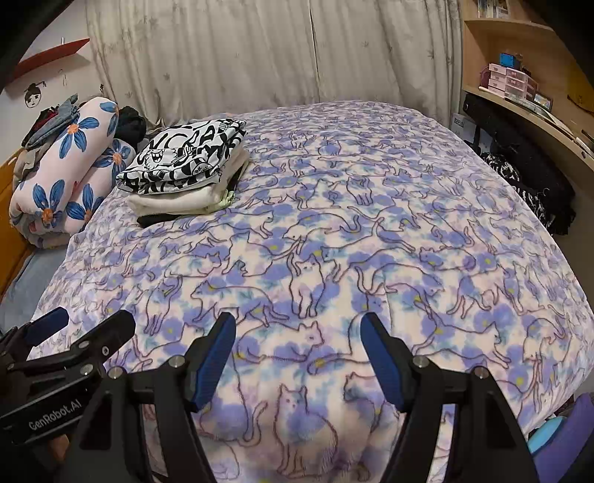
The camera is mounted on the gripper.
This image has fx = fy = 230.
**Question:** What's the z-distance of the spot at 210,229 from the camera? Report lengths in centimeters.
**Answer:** ~44.4 cm.

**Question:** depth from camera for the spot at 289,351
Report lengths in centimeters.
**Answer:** ~25.2 cm.

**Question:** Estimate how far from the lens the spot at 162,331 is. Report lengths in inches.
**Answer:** ~11.2 in.

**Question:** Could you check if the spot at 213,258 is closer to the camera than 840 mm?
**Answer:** Yes.

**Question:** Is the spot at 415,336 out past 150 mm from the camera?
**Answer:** Yes.

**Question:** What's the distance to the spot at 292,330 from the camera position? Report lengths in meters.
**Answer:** ~0.275 m.

